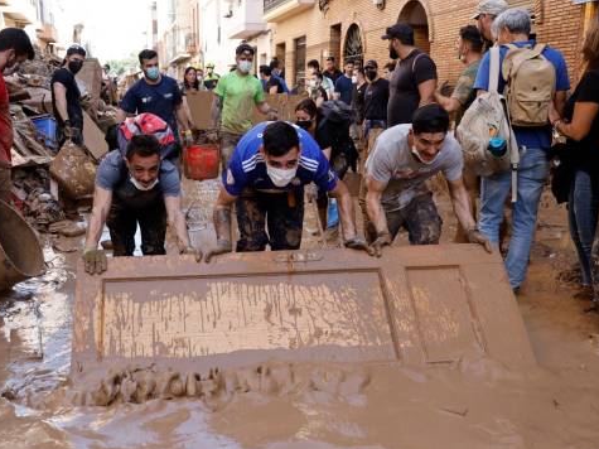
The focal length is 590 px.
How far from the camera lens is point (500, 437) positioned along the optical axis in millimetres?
2261

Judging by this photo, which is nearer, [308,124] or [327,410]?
[327,410]

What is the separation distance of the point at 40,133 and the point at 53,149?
0.89 feet

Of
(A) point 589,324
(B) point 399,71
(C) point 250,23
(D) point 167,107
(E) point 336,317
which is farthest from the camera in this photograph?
(C) point 250,23

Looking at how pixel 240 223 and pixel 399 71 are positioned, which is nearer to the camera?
pixel 240 223

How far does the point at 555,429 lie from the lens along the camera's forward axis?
91.9 inches

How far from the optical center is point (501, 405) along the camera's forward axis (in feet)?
8.08

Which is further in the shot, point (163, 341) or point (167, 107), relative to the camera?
point (167, 107)

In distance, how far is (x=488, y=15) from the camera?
4068 millimetres

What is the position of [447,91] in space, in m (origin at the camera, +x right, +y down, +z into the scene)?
(2.51, -2.28, 10.19)

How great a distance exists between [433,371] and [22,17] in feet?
98.8

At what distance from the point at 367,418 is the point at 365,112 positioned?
5.75 metres

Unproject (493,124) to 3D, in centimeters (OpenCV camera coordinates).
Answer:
(111, -58, 344)

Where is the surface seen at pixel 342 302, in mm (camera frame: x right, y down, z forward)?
(203, 371, 2851)

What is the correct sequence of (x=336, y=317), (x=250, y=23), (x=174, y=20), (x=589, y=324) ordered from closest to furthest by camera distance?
1. (x=336, y=317)
2. (x=589, y=324)
3. (x=250, y=23)
4. (x=174, y=20)

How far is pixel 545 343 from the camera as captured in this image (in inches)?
127

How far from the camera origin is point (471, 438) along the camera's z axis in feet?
7.36

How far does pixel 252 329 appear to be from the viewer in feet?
8.88

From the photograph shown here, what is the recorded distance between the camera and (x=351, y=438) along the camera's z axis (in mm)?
2211

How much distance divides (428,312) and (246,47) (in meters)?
4.86

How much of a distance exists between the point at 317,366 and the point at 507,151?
5.72 ft

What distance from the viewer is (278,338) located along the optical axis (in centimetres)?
269

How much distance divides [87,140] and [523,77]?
6503 millimetres
